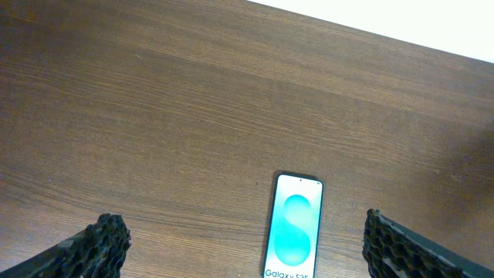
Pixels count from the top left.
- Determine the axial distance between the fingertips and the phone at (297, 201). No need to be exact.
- roughly 0.23 m
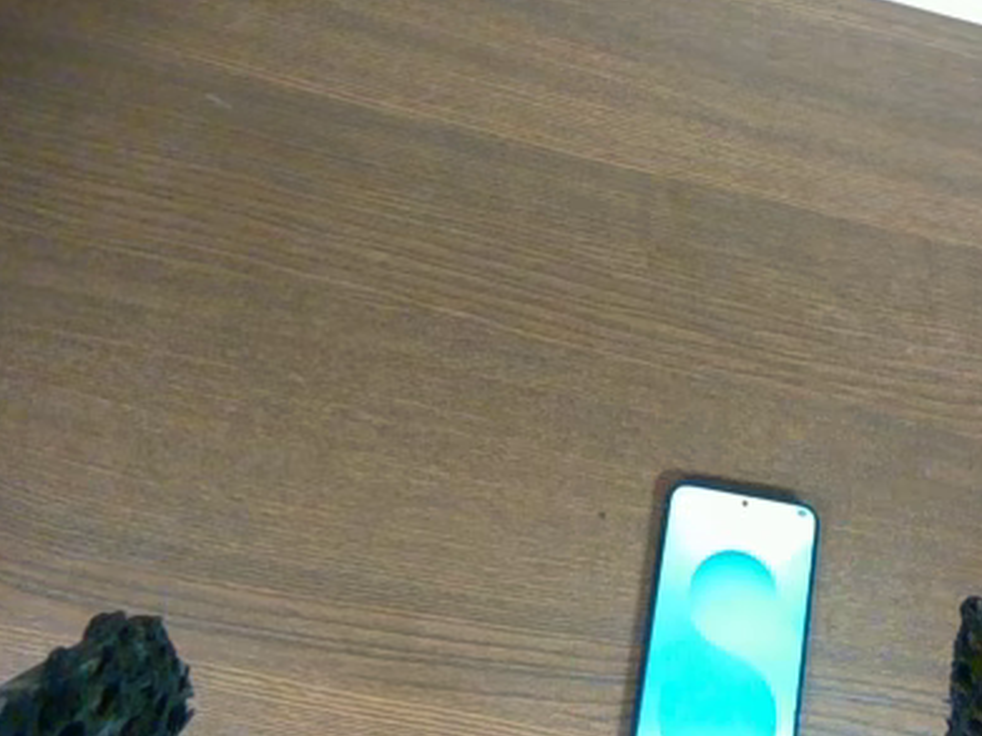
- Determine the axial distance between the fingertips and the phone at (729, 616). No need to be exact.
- roughly 0.22 m
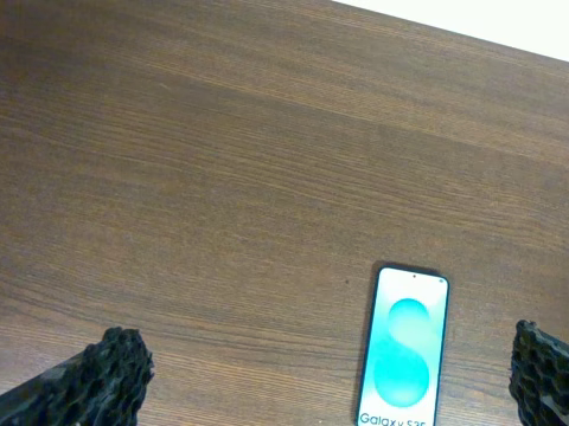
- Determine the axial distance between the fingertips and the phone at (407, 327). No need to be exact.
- roughly 0.22 m
